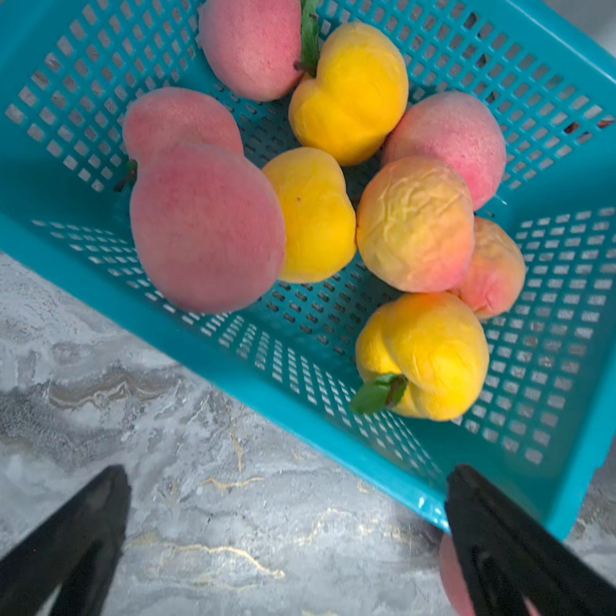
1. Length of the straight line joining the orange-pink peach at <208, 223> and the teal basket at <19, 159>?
12.3 cm
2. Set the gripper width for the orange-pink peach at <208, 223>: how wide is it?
6.8 cm
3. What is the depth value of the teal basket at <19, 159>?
18.2 cm
